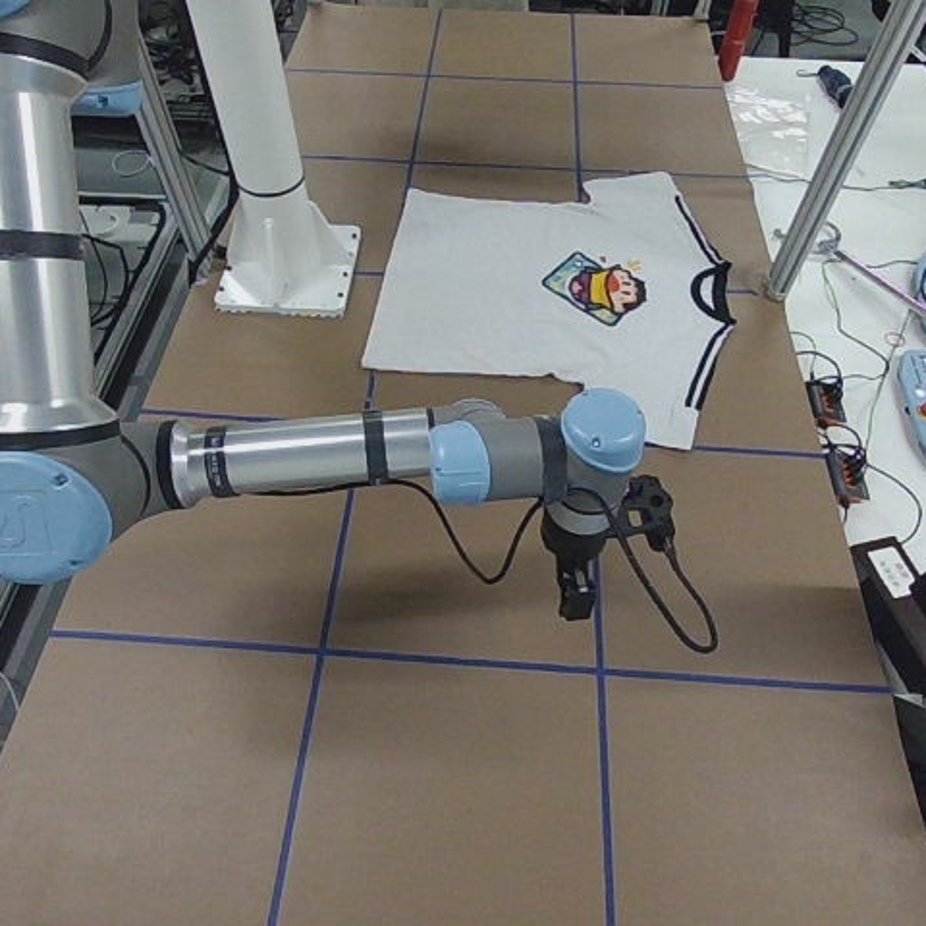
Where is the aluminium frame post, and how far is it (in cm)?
(901, 33), 101.3 cm
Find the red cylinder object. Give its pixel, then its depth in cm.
(737, 31), 202.0 cm
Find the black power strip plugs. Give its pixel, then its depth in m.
(847, 469), 1.292 m
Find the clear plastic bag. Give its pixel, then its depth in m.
(780, 132), 1.971 m
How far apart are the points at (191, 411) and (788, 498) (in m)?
1.036
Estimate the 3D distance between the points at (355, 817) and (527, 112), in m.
1.677
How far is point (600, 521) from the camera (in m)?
0.713
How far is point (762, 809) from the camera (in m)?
0.910
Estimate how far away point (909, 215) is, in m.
1.779
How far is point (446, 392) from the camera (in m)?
1.305
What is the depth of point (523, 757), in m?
0.942
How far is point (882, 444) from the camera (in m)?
1.369
